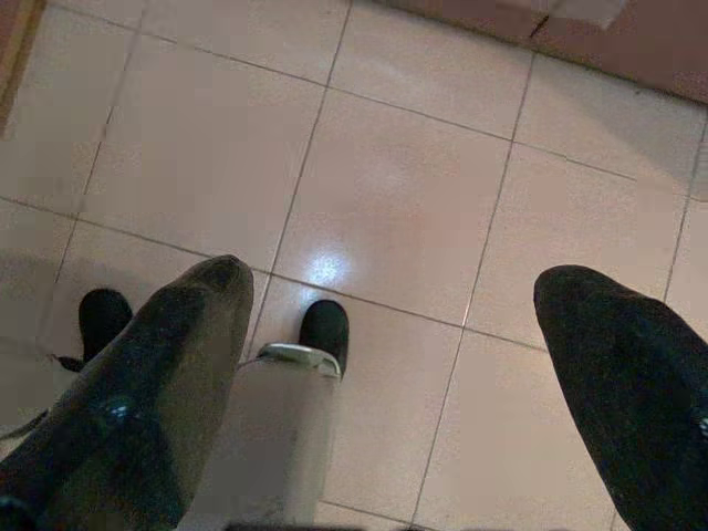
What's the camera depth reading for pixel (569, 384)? That's 85 mm.
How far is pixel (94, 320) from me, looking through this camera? It's 582 mm away.
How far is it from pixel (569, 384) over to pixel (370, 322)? Estimated: 560 mm.
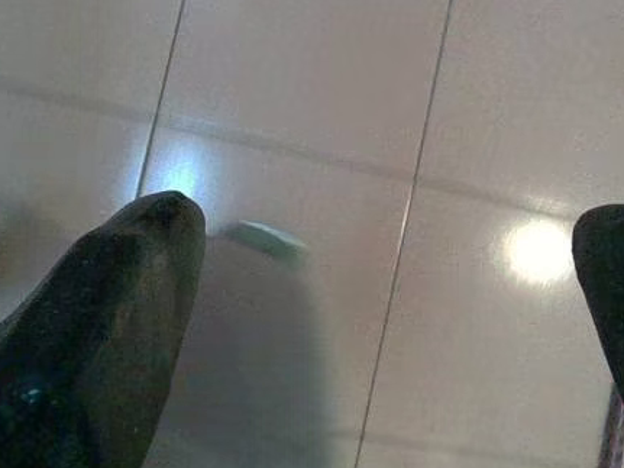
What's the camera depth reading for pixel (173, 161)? That's 619 mm.
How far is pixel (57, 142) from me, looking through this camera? It's 605 mm away.
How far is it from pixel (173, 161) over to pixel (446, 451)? Estimated: 460 mm.
